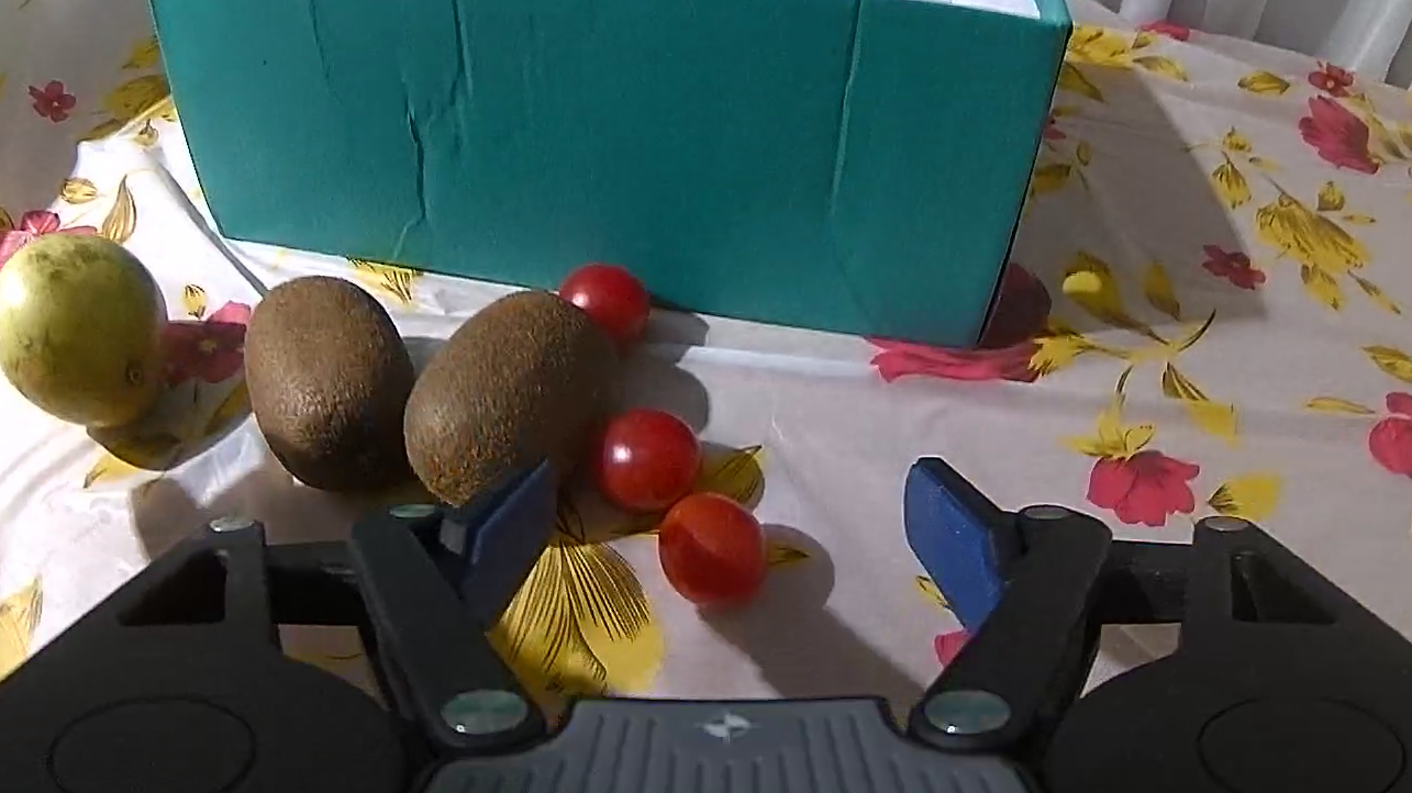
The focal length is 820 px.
In OpenGL-style texture coordinates with v = 0 at the bottom of the image, which has the greater v, the yellow-green fruit at pixel 77,308 or the small red tomato at pixel 712,542?
=> the yellow-green fruit
Picture this frame reflected across its horizontal center line. On which side of the small red tomato at pixel 712,542, left or right, does the yellow-green fruit at pixel 77,308 land?
=> left
If a sheet were pulled sideways across the picture so it covered the small red tomato at pixel 712,542 before the yellow-green fruit at pixel 77,308, which side would it come from, right or left?
=> right
